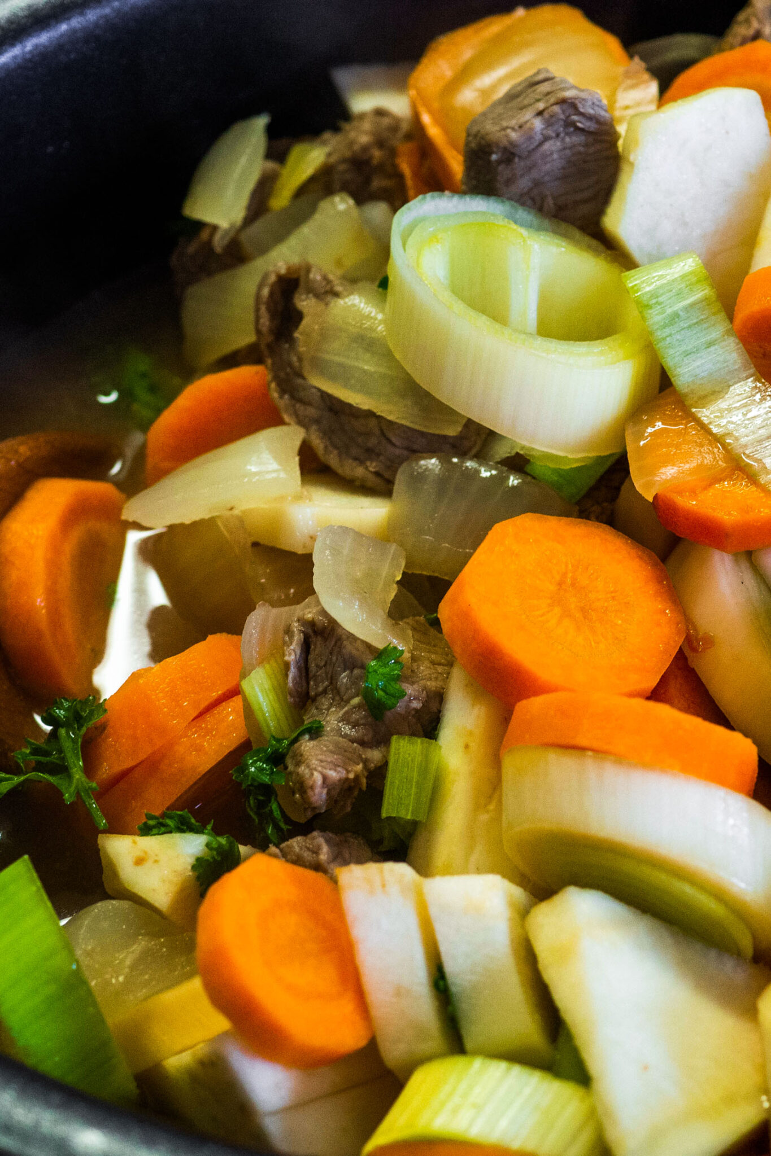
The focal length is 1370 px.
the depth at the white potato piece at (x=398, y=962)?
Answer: Roughly 14.5cm
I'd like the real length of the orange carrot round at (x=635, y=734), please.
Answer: Roughly 2.6cm
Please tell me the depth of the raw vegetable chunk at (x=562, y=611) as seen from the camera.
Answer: Roughly 16.6cm
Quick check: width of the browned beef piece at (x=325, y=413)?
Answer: Roughly 2.1cm
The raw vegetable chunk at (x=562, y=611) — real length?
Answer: Roughly 2.9cm
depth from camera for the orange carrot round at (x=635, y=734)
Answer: Roughly 14.6cm
